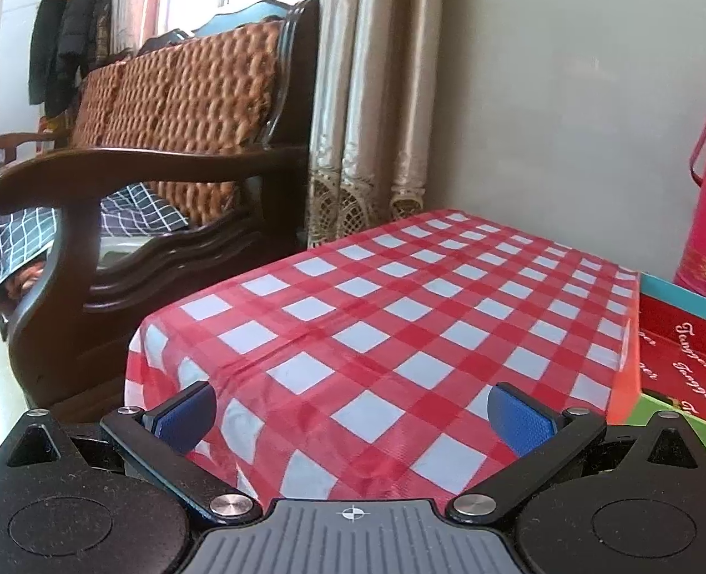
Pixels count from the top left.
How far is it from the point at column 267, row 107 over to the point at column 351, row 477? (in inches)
approx 28.6 in
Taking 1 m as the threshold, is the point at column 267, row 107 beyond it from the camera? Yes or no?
no
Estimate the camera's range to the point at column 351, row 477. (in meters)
Approximately 0.194 m.
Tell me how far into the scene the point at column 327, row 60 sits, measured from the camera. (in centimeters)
Somewhere near 63.4 cm.
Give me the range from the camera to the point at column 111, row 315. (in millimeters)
Close to 554 mm.
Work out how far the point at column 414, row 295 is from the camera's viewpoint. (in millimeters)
It's roughly 376 mm from the lens.
